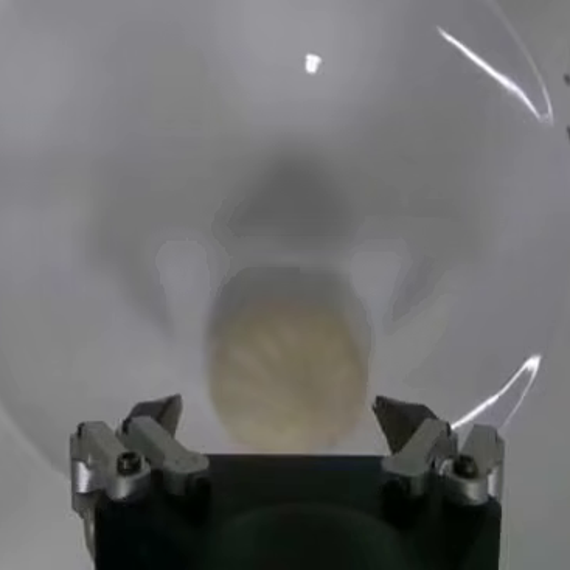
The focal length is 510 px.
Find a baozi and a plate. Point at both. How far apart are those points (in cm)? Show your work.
Baozi: at (285, 361), depth ~ 26.7 cm
Plate: at (66, 233), depth ~ 25.7 cm
Offset across the image ~ 12.9 cm
Depth offset = 26.7 - 25.7 = 1.0 cm
Straight-line distance = sqrt(offset across the image**2 + depth offset**2) = sqrt(12.9**2 + 1.0**2) = 12.9 cm
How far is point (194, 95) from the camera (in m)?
0.260
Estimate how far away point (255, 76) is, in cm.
26.2
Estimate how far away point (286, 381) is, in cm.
27.2
